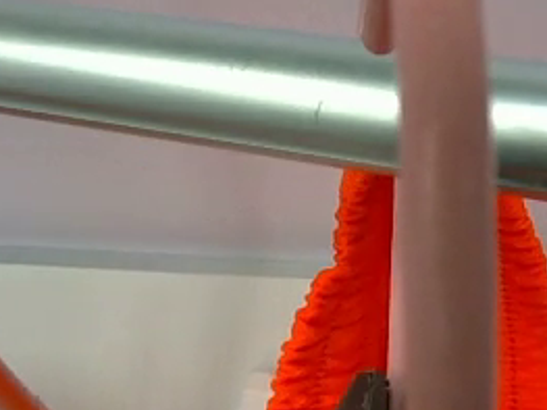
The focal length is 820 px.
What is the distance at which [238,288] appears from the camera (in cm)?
75.7

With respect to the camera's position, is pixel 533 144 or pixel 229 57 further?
pixel 229 57

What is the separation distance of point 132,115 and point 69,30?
1.7cm

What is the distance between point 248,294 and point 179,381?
0.101 m

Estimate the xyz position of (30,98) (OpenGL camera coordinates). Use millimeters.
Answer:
(-39, 17, -145)

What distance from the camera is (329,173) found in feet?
2.209

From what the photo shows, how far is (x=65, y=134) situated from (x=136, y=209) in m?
0.096

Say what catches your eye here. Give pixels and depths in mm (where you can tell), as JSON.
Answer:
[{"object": "silver rail", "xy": [107, 71], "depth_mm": 136}, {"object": "pink hanger", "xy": [431, 196]}]

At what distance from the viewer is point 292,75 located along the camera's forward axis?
126 mm

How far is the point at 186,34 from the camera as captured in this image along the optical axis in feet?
0.441

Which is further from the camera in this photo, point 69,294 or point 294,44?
point 69,294

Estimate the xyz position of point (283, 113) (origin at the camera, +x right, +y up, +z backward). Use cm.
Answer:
(0.2, 1.4, -12.8)

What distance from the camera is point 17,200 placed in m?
0.794

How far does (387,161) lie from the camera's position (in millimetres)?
123

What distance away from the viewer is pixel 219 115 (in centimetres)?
13.2

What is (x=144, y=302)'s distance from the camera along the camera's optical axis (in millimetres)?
768

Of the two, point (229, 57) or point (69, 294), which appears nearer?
point (229, 57)

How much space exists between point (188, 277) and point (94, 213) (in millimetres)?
102
